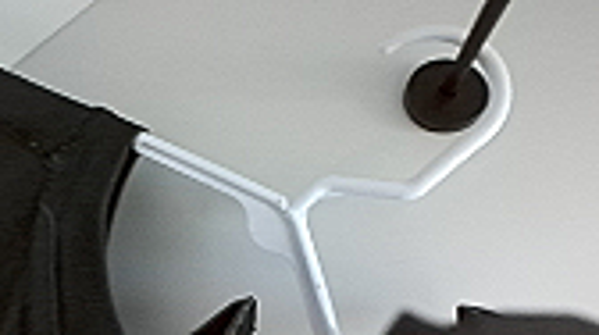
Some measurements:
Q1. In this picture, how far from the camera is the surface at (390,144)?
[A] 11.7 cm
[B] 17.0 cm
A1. [B]

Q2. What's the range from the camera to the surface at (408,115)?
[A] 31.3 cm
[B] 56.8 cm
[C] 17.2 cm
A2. [C]

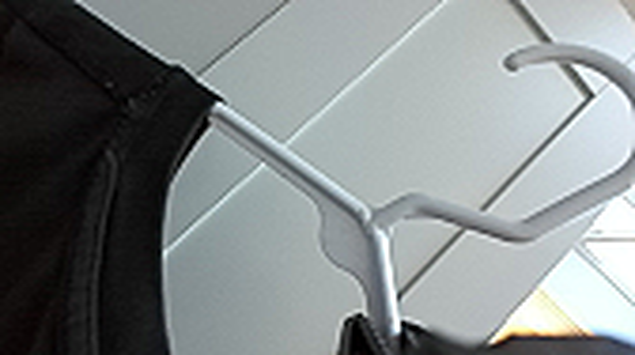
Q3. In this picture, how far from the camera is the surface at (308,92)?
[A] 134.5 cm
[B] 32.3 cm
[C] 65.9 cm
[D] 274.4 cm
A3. [B]

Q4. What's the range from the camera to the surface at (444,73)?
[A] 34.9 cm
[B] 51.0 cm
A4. [A]

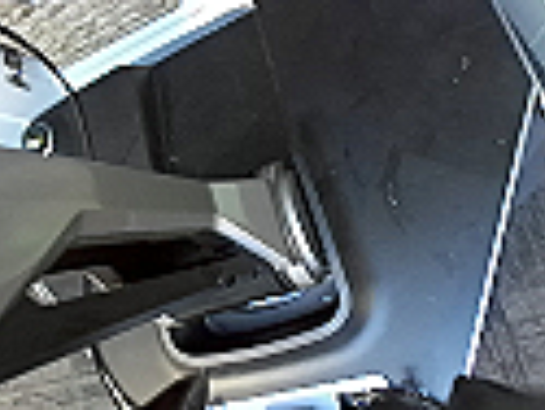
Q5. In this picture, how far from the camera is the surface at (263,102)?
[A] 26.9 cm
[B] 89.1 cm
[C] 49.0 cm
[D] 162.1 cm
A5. [C]

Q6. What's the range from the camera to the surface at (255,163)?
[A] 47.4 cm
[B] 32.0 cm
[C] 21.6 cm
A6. [A]

